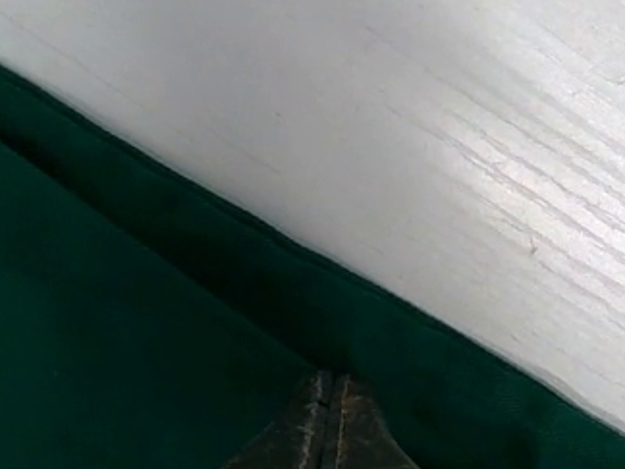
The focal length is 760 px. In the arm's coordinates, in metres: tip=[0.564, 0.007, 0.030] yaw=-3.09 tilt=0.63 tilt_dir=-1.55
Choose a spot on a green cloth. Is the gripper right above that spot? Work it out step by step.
Green cloth: pixel (18, 319)
Spot straight below the gripper: (339, 372)
Error right in the image ≈ -0.067 m
Error up in the image ≈ 0.011 m
Image right, in the arm's axes = (cos(yaw), sin(yaw)) = (cos(-3.09), sin(-3.09)) = (-0.999, -0.052)
Image up, in the arm's axes = (-sin(yaw), cos(yaw)) = (0.052, -0.999)
Move = error right × image right + error up × image up = -0.067 × (-0.999, -0.052) + 0.011 × (0.052, -0.999) = (0.068, -0.008) m
Goal = tip + move = (0.564, 0.007) + (0.068, -0.008) = (0.632, -0.001) m
Distance to move = √(0.068² + (-0.008)²) = 0.068 m
Lined up (within 0.02 m)? 0.068 ≥ 0.02, so no
